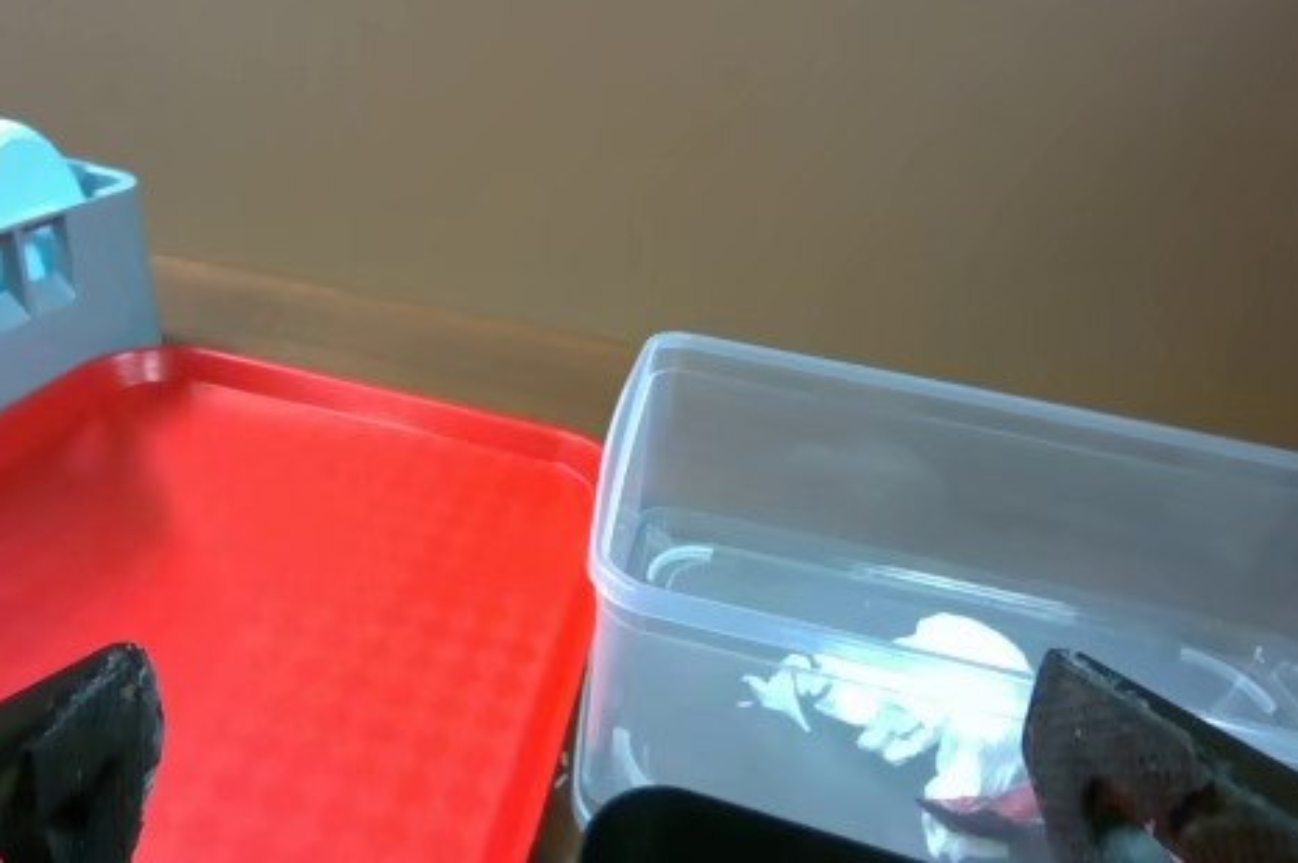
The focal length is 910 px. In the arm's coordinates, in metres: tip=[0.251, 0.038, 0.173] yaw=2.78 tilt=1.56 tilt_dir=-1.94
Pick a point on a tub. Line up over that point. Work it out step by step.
Tub: pixel (937, 560)
Going straight down, the gripper lands: below the image
Offset right in the image ≈ 0.183 m
Offset up in the image ≈ 0.267 m
Image right, in the arm's axes = (cos(yaw), sin(yaw)) = (cos(2.78), sin(2.78)) = (-0.935, 0.354)
Image up, in the arm's axes = (-sin(yaw), cos(yaw)) = (-0.354, -0.935)
Move = offset right × image right + offset up × image up = 0.183 × (-0.935, 0.354) + 0.267 × (-0.354, -0.935) = (-0.266, -0.185) m
New position = tip + move = (0.251, 0.038) + (-0.266, -0.185) = (-0.015, -0.147) m
Distance to move = √((-0.266)² + (-0.185)²) = 0.324 m
Lined up before the move (within 0.02 m)? 0.324 ≥ 0.02, so no
